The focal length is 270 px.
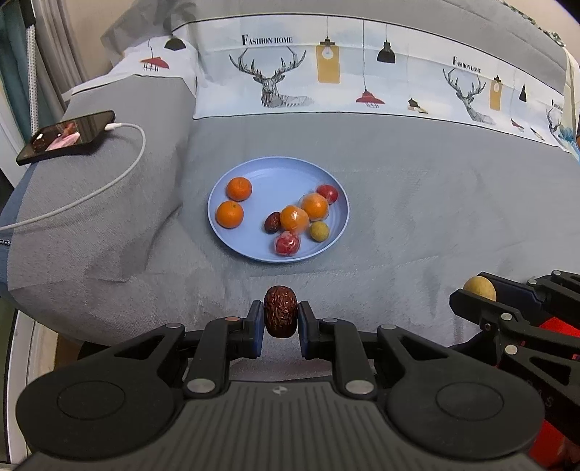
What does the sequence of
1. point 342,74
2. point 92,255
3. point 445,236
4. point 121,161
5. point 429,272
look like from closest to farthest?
point 92,255 < point 121,161 < point 429,272 < point 445,236 < point 342,74

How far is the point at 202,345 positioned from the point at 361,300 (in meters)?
0.265

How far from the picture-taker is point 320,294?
31.7cm

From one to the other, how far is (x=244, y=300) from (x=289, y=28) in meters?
0.630

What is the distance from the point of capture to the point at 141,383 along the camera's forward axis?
0.181 feet

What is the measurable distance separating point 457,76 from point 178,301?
91.0cm

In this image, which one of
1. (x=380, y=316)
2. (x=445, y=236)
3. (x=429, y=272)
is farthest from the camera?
(x=445, y=236)

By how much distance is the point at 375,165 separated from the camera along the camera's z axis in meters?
0.456

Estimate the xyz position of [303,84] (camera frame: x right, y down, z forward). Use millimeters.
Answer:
(52, -393, 592)

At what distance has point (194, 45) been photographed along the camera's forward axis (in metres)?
0.508

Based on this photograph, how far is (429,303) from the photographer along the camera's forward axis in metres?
0.306

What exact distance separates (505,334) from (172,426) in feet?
0.491

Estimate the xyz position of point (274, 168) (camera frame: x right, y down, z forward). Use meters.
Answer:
(-0.013, -0.119, 0.425)

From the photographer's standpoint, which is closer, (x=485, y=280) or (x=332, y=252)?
(x=485, y=280)

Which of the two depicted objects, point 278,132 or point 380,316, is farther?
point 278,132

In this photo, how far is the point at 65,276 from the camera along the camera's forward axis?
17.4 cm

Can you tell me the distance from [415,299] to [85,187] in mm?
408

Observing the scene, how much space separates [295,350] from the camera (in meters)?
0.283

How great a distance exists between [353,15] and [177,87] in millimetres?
482

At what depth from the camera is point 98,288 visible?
193mm

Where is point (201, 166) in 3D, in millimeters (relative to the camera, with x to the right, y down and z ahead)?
(-141, -132, 443)

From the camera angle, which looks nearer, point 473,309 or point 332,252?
point 473,309

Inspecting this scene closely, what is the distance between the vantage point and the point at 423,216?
39.0 centimetres
